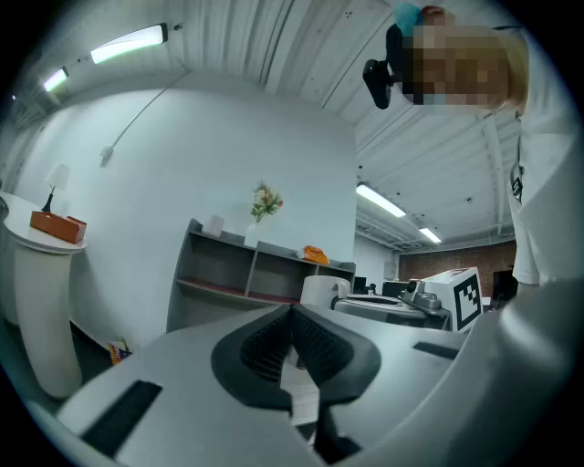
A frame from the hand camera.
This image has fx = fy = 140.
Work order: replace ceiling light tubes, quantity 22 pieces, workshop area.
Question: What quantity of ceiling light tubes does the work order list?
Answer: The work order lists 22 pieces.

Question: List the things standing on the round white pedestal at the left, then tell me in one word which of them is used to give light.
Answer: Lamp

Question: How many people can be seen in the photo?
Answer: There is one person in the photo.

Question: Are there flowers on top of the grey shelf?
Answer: Yes, there are.

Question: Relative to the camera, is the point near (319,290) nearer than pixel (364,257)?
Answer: Yep.

